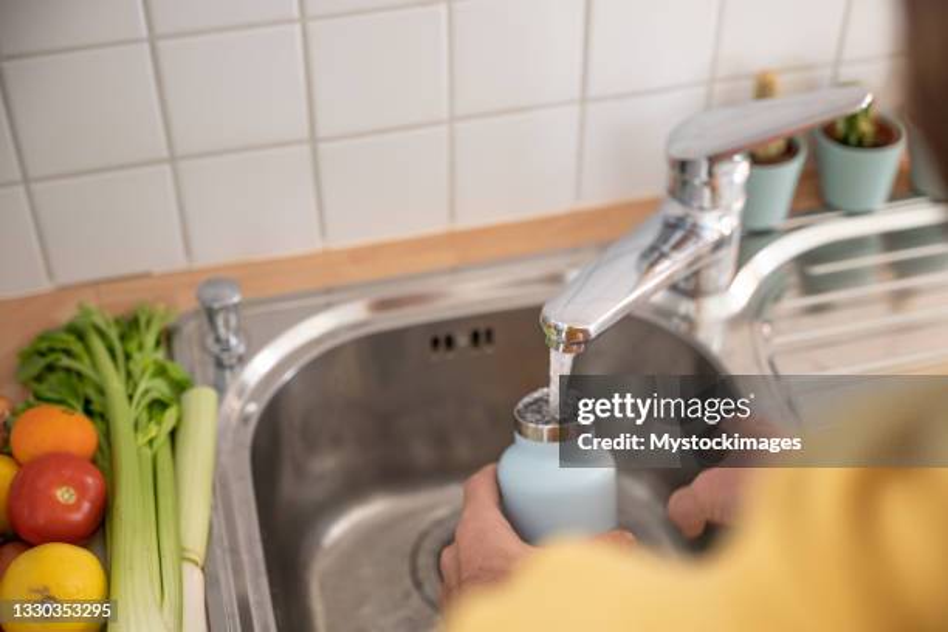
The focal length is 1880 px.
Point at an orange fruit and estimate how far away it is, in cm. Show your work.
Location: (53, 434)
Endpoints: (10, 436), (98, 434)
Apparent size = sqrt((98 - 10)^2 + (436 - 434)^2) = 88 px
Real size ≈ 6.0 cm
Depth = focal length * real size / apparent size = 1880 * 6.0 / 88 = 128.2 cm
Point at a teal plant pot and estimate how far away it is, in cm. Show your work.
Location: (858, 171)
Endpoints: (820, 185), (900, 155)
Apparent size = sqrt((900 - 820)^2 + (185 - 155)^2) = 85 px
Real size ≈ 7.0 cm
Depth = focal length * real size / apparent size = 1880 * 7.0 / 85 = 154.8 cm
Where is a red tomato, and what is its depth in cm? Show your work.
Location: (56, 499)
Endpoints: (10, 518), (104, 482)
Apparent size = sqrt((104 - 10)^2 + (518 - 482)^2) = 101 px
Real size ≈ 6.7 cm
Depth = focal length * real size / apparent size = 1880 * 6.7 / 101 = 124.7 cm
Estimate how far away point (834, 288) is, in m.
1.507
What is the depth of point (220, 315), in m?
1.402
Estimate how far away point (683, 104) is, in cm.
154.1
